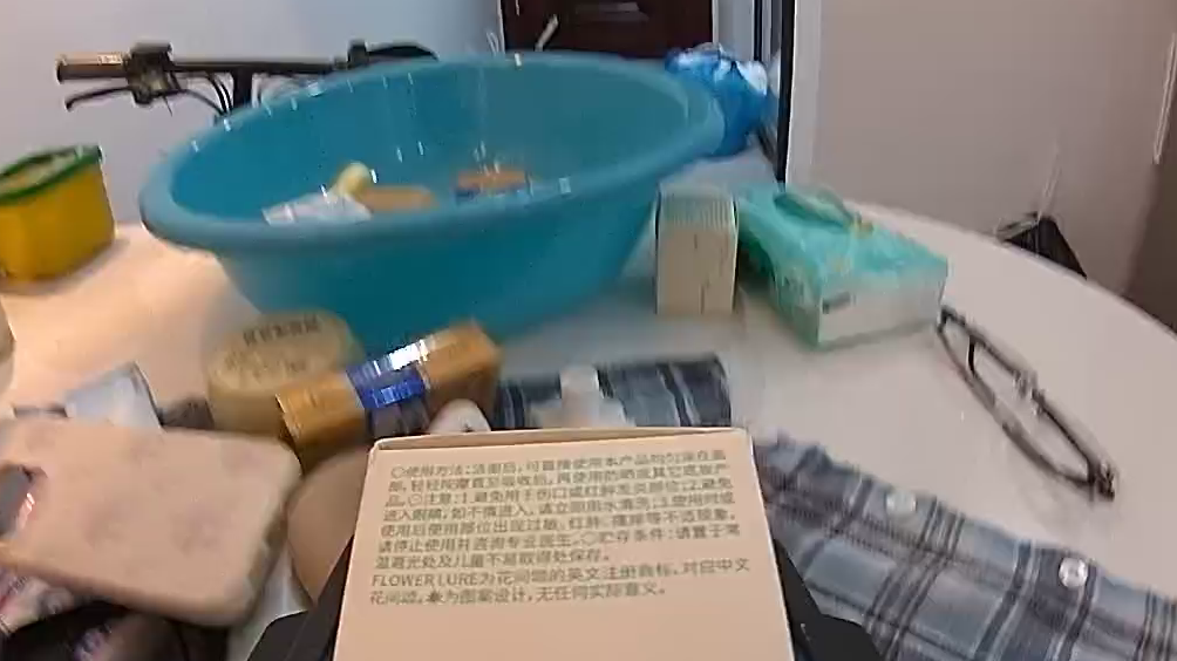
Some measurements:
Query: If a cloth were dragged sideways across the view toward the right, which would be the final one it met, the tissue pack or the gold tube?
Result: the tissue pack
Query: If I push the round tin at 269,346 from its right side, will it move toward the centre or away from the centre of the photo?
Result: away from the centre
Query: Which way, left or right in the image, would the tissue pack be shoved if the gold tube were pushed straight into it?
Result: right
